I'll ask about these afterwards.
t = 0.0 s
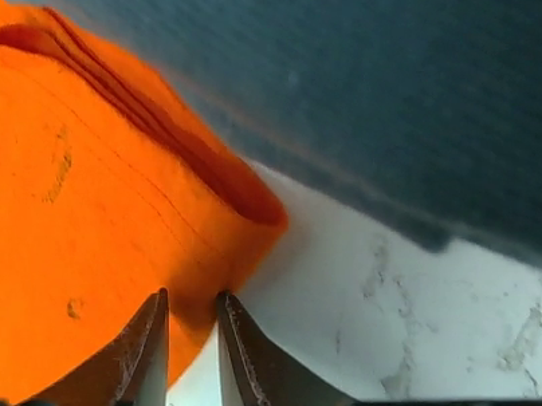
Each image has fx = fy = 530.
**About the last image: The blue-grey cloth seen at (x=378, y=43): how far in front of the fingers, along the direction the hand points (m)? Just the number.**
0.025

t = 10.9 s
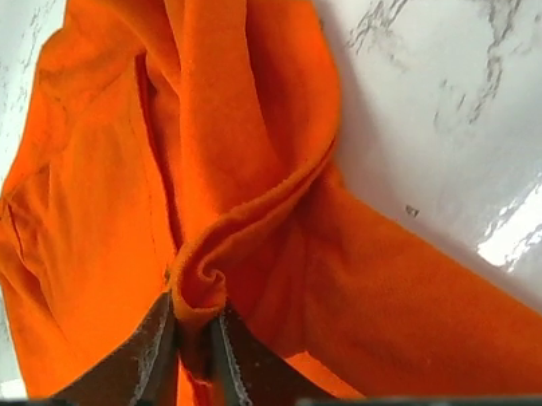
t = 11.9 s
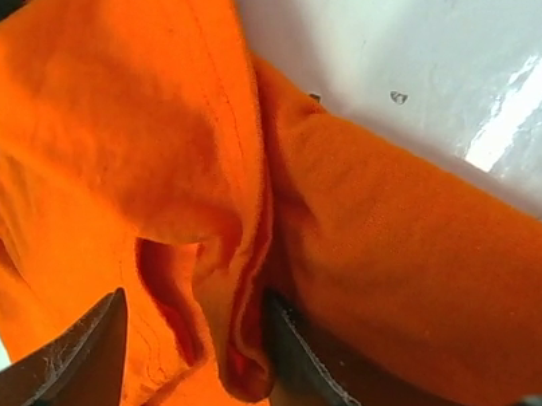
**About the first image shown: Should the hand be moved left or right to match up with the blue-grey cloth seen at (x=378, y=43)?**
right

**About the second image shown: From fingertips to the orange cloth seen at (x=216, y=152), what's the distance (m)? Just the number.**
0.045

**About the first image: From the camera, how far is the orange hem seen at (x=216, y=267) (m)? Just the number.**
0.146

